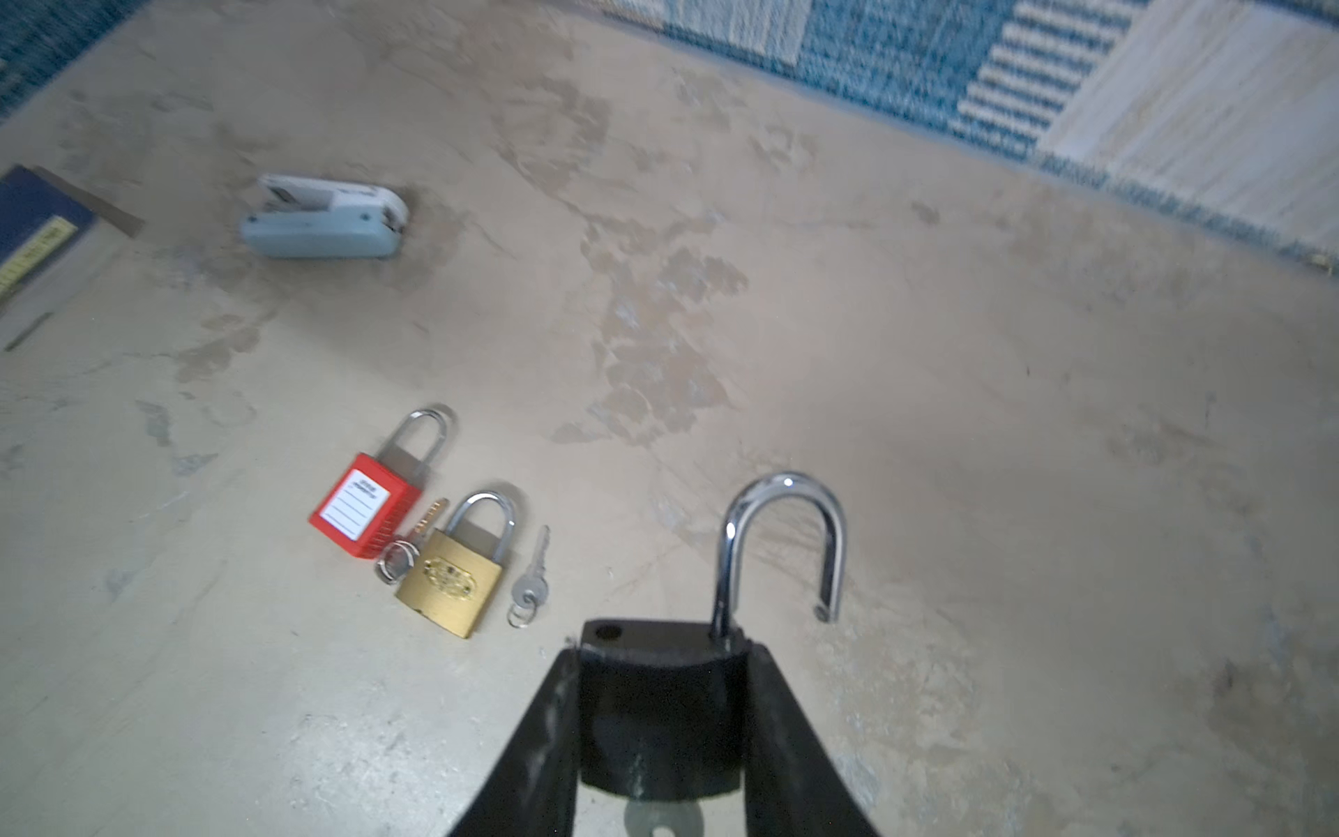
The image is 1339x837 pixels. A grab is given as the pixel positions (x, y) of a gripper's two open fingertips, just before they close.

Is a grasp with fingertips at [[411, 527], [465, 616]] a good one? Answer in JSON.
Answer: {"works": false, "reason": "finger_hits_object"}

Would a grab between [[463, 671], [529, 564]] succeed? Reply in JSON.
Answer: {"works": false, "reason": "slips"}

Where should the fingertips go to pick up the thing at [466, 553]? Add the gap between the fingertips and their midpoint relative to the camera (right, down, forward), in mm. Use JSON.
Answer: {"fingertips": [[407, 553], [507, 612]], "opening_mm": 70, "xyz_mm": [-119, 92, 272]}

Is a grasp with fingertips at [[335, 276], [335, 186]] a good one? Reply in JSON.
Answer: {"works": true}

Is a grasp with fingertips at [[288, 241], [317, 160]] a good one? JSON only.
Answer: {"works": false, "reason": "finger_hits_object"}

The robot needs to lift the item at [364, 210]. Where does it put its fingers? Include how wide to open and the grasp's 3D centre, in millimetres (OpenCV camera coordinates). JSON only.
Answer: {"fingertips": [[325, 285], [365, 183]], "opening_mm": 87, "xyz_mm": [-235, -126, 350]}

